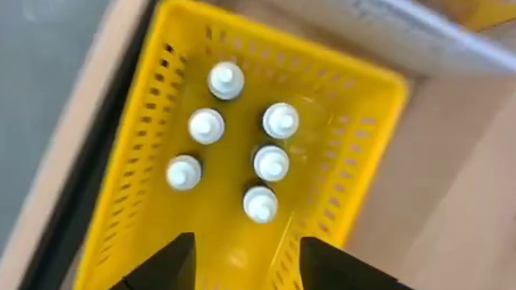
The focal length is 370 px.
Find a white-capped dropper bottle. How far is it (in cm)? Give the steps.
Location: (226, 78)
Edge pixels: (213, 94), (239, 68)
Span in pixels = √((239 - 213)² + (94 - 68)²) = 37 px
Actual span ≈ 1.8 cm
Depth = focal length · actual span / span in pixels = 370 · 1.8 / 37 = 18.0 cm
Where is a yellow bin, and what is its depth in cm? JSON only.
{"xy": [346, 95], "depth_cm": 18.9}
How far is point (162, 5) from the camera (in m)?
0.155
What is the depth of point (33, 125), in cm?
106.0
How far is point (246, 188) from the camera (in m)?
0.222
